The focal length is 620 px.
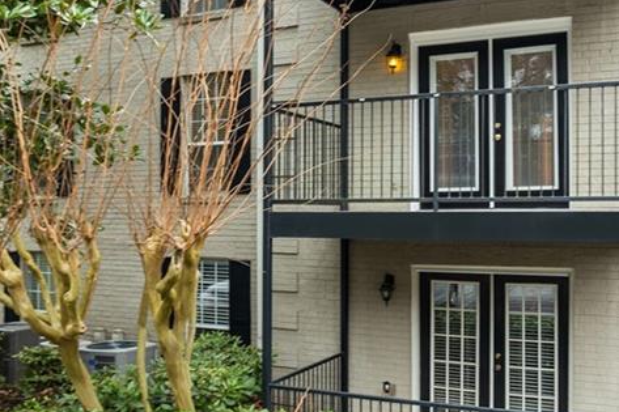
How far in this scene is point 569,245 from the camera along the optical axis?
21.4 ft

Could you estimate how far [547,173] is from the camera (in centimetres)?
662

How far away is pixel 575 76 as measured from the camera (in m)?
6.50

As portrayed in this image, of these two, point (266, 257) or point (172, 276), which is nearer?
point (172, 276)

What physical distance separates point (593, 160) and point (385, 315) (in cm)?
304

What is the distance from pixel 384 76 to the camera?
753cm

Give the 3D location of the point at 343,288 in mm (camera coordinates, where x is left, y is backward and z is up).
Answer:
(-457, -7735, -1016)

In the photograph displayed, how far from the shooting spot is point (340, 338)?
306 inches

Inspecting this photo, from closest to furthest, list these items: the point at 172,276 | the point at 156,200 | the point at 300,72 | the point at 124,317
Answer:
the point at 172,276 → the point at 156,200 → the point at 300,72 → the point at 124,317

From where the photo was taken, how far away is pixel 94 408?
5318mm

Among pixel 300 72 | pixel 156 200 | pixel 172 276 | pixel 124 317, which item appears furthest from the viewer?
pixel 124 317

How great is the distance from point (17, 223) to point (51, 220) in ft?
1.46

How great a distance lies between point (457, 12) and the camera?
7073mm

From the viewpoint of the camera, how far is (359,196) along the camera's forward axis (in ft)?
25.0

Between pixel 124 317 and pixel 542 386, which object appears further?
pixel 124 317

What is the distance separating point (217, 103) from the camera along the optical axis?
4680 millimetres

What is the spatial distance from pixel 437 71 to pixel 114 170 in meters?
4.26

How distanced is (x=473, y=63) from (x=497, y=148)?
110 centimetres

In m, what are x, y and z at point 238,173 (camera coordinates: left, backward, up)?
(0.91, -8.63, 0.45)

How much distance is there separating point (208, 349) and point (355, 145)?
10.2 feet

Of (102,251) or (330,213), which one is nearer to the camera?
(330,213)

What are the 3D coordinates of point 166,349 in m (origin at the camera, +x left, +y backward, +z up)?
(1.12, -5.28, -1.16)

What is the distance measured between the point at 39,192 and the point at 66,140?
666mm
